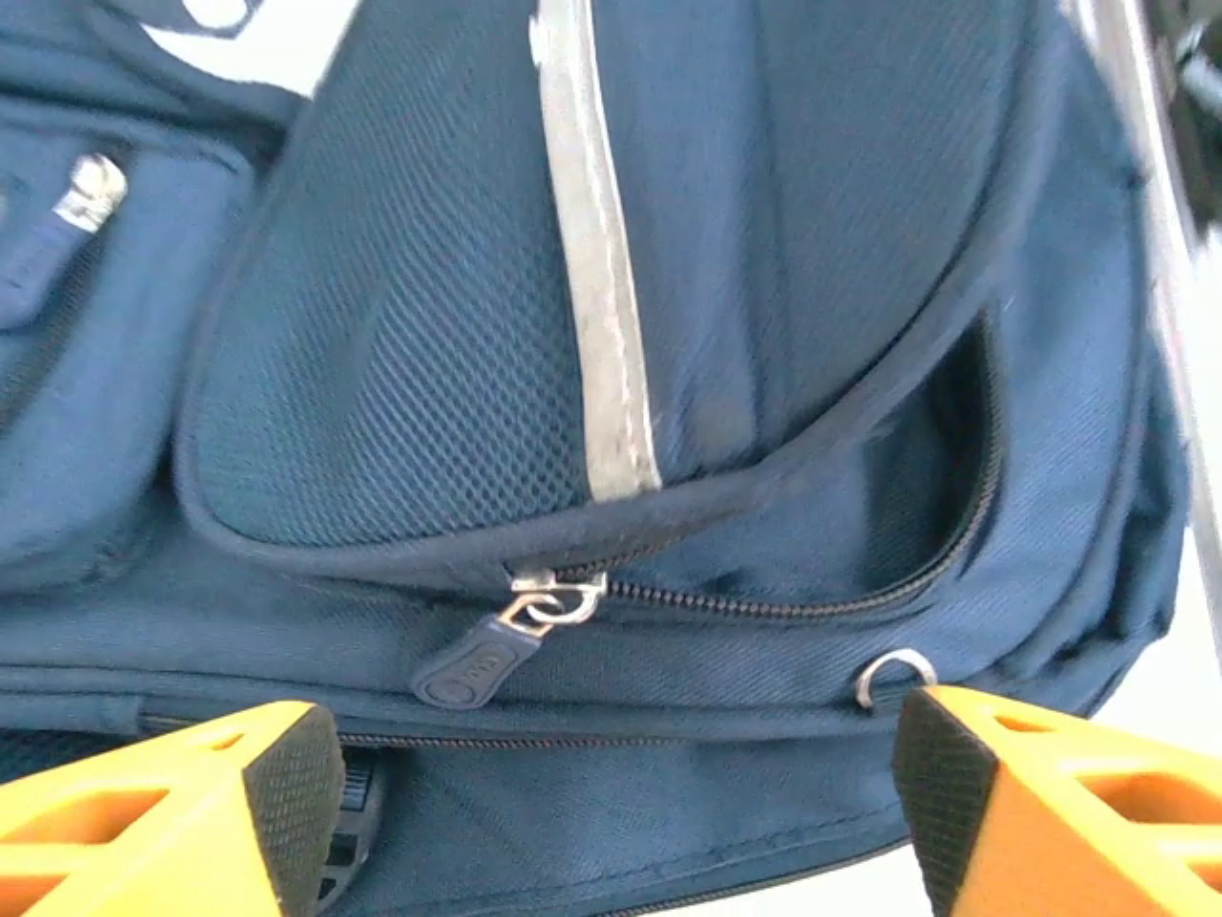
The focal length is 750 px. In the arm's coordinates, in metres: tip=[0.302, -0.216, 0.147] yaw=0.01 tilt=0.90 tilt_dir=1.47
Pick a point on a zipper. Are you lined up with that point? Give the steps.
Zipper: pixel (31, 268)
Going straight down, the gripper lands at: (571, 749)
Error right in the image ≈ -0.132 m
Error up in the image ≈ 0.105 m
Image right, in the arm's axes = (cos(yaw), sin(yaw)) = (cos(0.01), sin(0.01)) = (1.000, 0.010)
Image up, in the arm's axes = (-sin(yaw), cos(yaw)) = (-0.010, 1.000)
Move = error right × image right + error up × image up = -0.132 × (1.000, 0.010) + 0.105 × (-0.010, 1.000) = (-0.133, 0.104) m
Goal = tip + move = (0.302, -0.216) + (-0.133, 0.104) = (0.169, -0.112) m
Length of the move = √((-0.133)² + 0.104²) = 0.169 m
Lined up (within 0.02 m)? 0.169 ≥ 0.02, so no
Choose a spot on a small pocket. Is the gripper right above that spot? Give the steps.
Small pocket: pixel (117, 205)
Going straight down, the gripper lands at: (571, 749)
Error right in the image ≈ -0.116 m
Error up in the image ≈ 0.123 m
Image right, in the arm's axes = (cos(yaw), sin(yaw)) = (cos(0.01), sin(0.01)) = (1.000, 0.010)
Image up, in the arm's axes = (-sin(yaw), cos(yaw)) = (-0.010, 1.000)
Move = error right × image right + error up × image up = -0.116 × (1.000, 0.010) + 0.123 × (-0.010, 1.000) = (-0.117, 0.122) m
Goal = tip + move = (0.302, -0.216) + (-0.117, 0.122) = (0.185, -0.094) m
Length of the move = √((-0.117)² + 0.122²) = 0.169 m
Lined up (within 0.02 m)? 0.169 ≥ 0.02, so no
